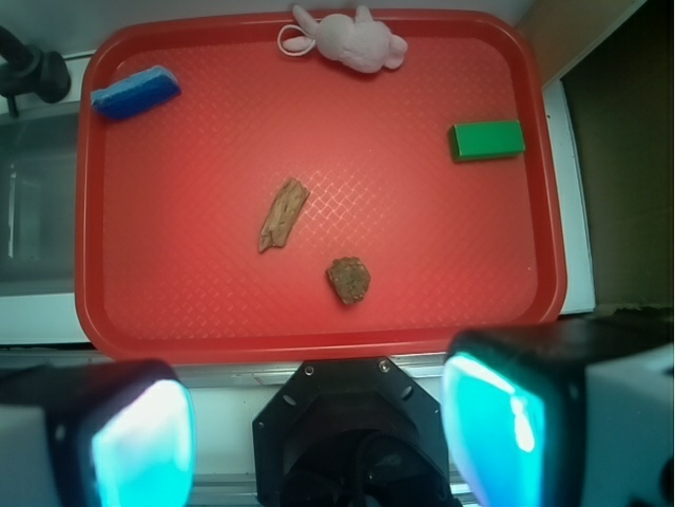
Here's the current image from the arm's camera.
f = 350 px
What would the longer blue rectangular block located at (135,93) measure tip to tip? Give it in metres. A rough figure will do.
0.07 metres
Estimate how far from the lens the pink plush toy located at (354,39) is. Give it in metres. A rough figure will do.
0.28 metres
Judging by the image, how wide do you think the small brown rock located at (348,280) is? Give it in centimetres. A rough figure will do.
3 centimetres
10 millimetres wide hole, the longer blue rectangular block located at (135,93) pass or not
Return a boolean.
false
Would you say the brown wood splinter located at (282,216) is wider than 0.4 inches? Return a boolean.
true
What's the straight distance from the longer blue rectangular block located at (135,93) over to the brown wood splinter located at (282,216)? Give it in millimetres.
165 millimetres
